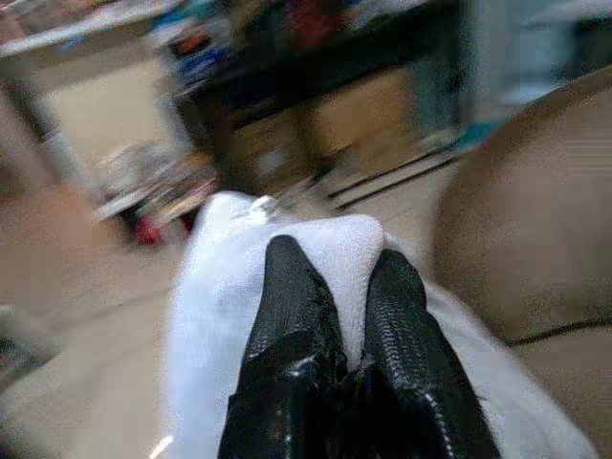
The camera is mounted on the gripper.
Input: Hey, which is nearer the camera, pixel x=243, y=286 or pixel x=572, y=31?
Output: pixel x=243, y=286
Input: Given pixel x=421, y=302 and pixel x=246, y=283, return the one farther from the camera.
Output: pixel x=246, y=283
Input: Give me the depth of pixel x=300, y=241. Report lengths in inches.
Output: 3.3in
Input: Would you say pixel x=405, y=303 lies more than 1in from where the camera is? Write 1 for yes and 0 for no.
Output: 1
